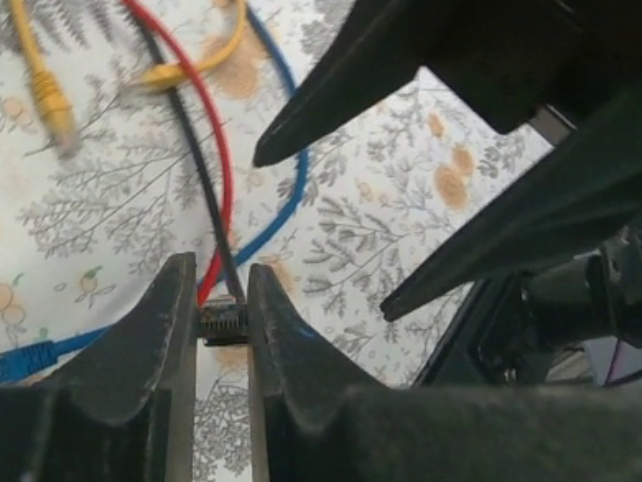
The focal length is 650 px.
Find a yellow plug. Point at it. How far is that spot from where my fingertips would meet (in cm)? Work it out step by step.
Where the fingertips would meet: at (223, 275), depth: about 14.9 cm
Yellow plug: at (53, 107), depth: about 32.3 cm
Ahead = object depth - fingertip depth = 32.3 - 14.9 = 17.4 cm
Right of the fingertips: about -8.7 cm
Down from the fingertips: about -6.3 cm
Straight-line distance = sqrt(ahead^2 + right^2 + down^2) = sqrt(17.4^2 + (-8.7)^2 + (-6.3)^2) = 20.4 cm
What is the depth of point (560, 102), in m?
0.198
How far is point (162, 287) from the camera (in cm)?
12.1
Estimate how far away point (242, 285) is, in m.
0.358
